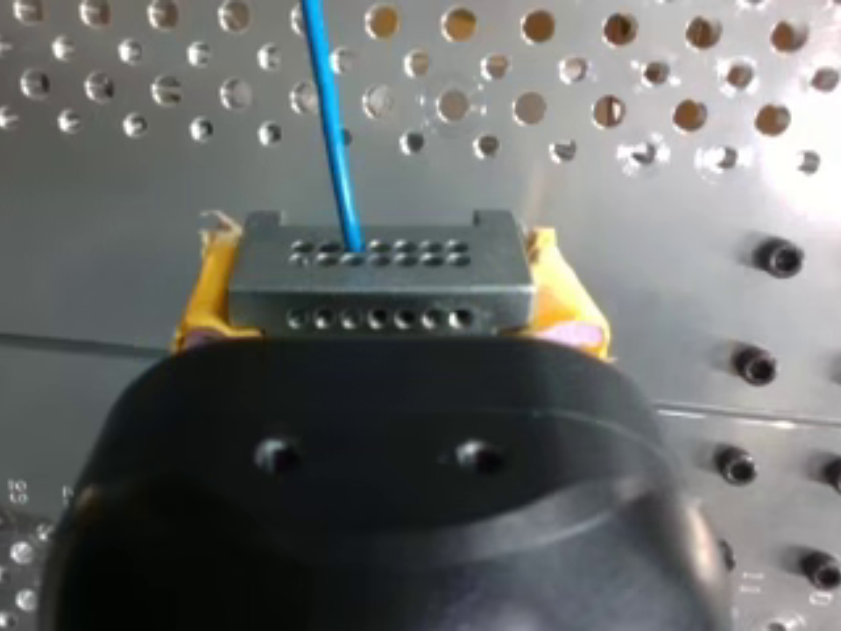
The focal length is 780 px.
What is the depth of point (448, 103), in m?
0.210
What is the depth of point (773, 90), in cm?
19.6
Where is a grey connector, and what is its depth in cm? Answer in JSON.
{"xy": [377, 269], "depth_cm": 11.4}
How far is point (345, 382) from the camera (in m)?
0.076
